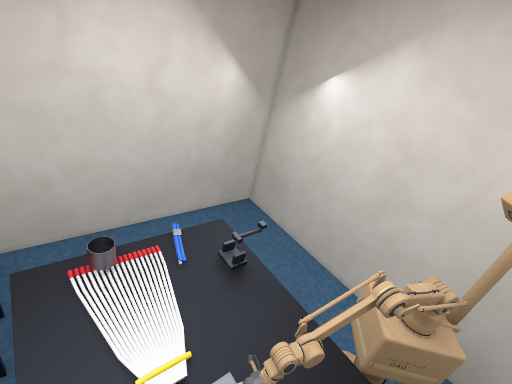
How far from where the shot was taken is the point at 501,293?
1.795m

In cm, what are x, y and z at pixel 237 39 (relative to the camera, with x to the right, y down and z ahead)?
(-16.8, -138.7, 251.1)

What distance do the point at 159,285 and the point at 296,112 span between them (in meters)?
2.165

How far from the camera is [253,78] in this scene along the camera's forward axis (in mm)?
2833

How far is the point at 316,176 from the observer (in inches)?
111.10

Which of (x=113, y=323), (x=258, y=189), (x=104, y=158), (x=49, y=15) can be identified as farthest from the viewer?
(x=258, y=189)

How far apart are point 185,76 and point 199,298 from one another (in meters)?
1.862

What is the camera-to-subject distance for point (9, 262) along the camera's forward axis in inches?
86.49

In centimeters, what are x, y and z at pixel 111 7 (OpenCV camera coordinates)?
(-97.3, -124.2, 186.0)

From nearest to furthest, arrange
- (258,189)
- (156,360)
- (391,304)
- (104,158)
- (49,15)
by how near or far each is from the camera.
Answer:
(391,304)
(156,360)
(49,15)
(104,158)
(258,189)

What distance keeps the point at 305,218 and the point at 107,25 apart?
241.0 cm

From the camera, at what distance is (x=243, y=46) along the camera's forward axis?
2.582 meters

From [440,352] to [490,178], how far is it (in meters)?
1.187

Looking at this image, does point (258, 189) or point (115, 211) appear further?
point (258, 189)

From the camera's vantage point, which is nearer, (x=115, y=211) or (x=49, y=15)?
(x=49, y=15)

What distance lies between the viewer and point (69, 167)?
7.289 ft

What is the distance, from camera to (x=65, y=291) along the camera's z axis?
4.292 feet

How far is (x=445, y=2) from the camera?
5.815 ft

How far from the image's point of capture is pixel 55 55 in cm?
181.5

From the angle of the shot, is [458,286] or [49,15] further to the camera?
[458,286]

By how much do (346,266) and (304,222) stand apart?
2.070ft

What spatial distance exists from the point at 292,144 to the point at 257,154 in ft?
1.926

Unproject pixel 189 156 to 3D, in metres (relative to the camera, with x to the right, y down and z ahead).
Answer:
(-0.688, -0.367, 2.859)
